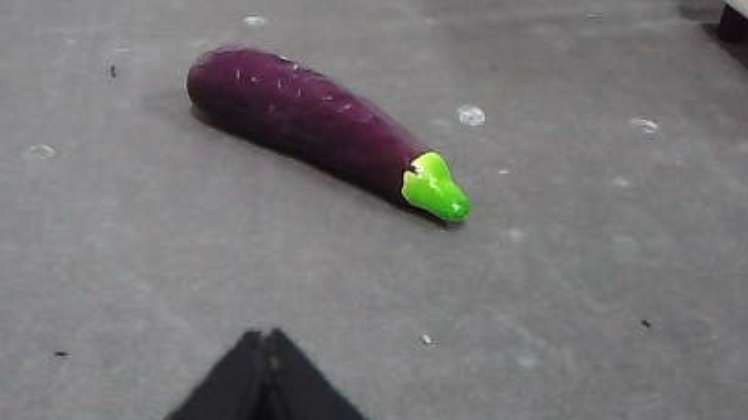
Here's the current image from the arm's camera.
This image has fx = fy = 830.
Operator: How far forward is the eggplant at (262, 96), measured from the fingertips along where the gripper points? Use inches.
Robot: 11.9
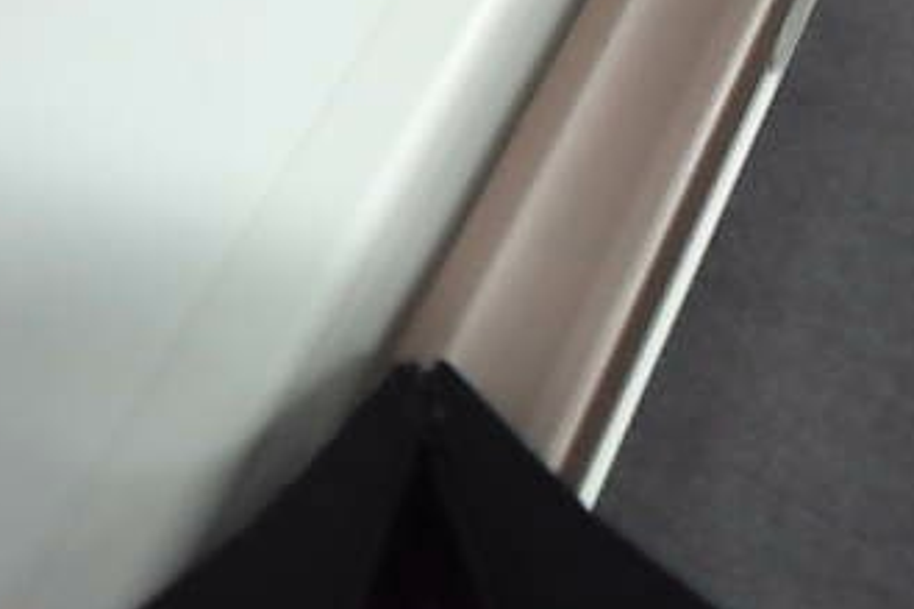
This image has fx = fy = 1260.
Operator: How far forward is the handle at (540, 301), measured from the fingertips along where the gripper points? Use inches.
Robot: 0.7
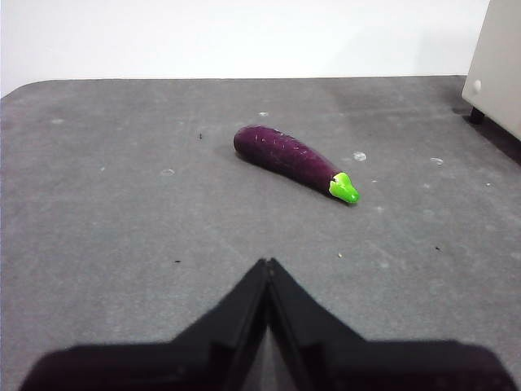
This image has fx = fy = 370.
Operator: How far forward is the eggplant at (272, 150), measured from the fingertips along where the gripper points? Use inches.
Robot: 11.7
